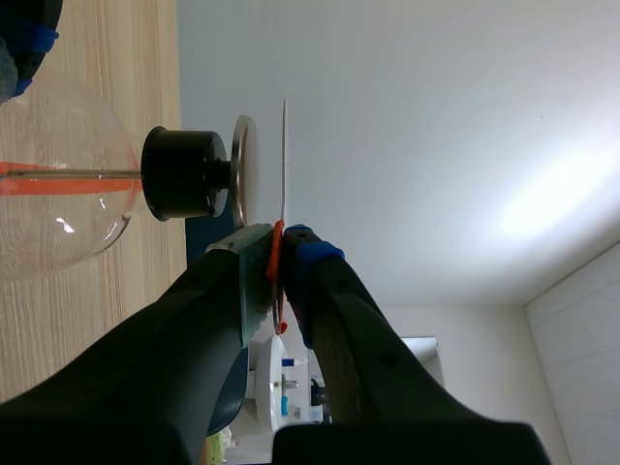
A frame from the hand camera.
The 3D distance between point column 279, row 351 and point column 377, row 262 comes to 0.88 metres.
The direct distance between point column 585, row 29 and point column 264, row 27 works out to 0.83 metres.
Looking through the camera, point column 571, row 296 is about 2.26 metres away.
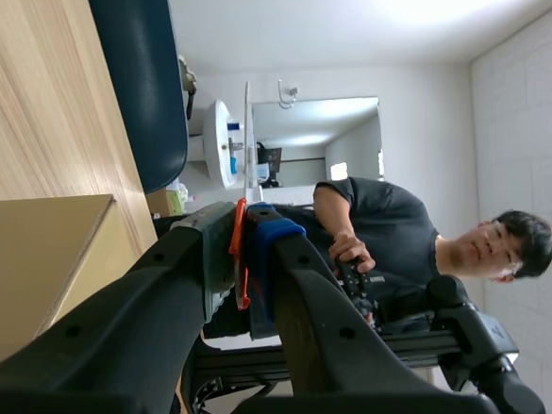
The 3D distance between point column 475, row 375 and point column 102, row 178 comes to 0.85 metres.
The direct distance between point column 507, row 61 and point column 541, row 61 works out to 0.28 metres.
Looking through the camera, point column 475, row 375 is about 0.80 metres away.
